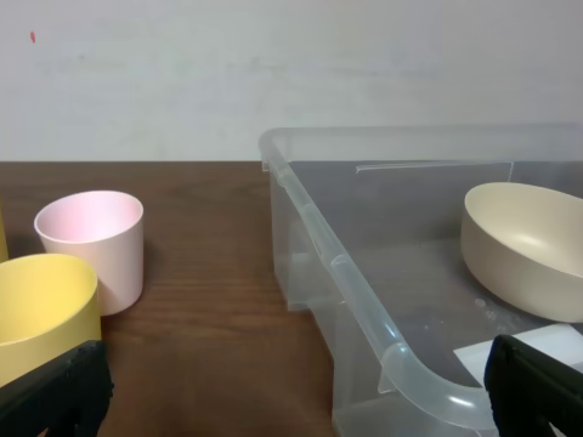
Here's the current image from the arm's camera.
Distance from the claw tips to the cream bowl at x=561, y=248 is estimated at 398 millimetres.
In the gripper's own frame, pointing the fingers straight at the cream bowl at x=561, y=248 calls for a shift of 269 millimetres to the right and 124 millimetres down.
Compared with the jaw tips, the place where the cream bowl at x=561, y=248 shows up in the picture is higher.
